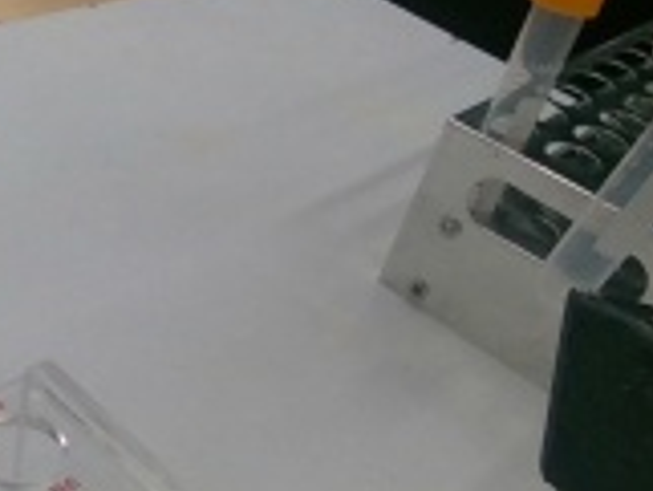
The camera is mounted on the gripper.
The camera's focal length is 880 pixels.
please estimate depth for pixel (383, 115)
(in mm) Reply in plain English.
Relative to the camera, pixel (383, 115) sits at a depth of 482 millimeters.
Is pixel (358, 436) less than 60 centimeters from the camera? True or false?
true
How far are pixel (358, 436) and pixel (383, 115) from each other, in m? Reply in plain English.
As the crow flies, pixel (358, 436) to pixel (383, 115) is 0.232 meters.
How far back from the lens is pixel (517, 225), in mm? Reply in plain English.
From the viewpoint of this photo, pixel (517, 225) is 321 millimeters away.
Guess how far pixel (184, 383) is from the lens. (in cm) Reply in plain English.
The camera is separated from pixel (184, 383) by 28.4 centimeters.
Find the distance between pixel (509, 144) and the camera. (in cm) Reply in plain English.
The camera sees pixel (509, 144) at a depth of 31.8 centimeters.
